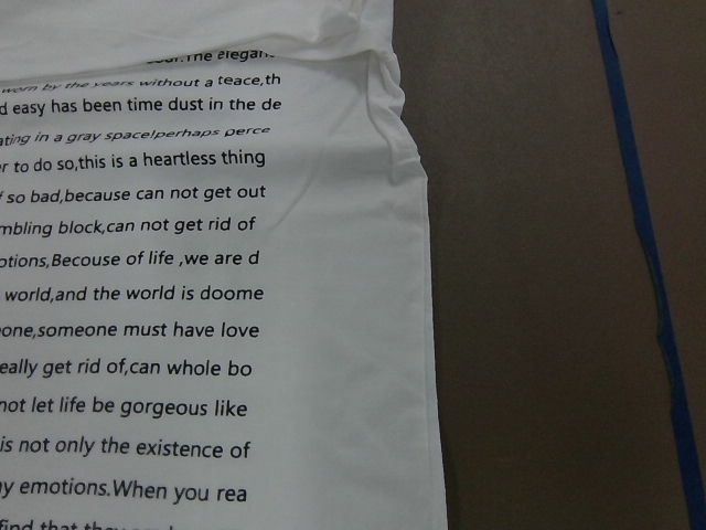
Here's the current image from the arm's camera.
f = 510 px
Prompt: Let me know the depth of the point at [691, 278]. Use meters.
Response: 0.287 meters.

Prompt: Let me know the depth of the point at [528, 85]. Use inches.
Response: 13.0 inches.

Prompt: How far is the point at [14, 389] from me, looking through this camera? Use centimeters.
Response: 30.4 centimeters.

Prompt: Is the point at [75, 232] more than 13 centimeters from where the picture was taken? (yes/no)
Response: Yes.

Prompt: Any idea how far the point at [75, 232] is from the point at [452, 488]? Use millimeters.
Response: 277 millimeters.

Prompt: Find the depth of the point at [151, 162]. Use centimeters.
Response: 33.4 centimeters.

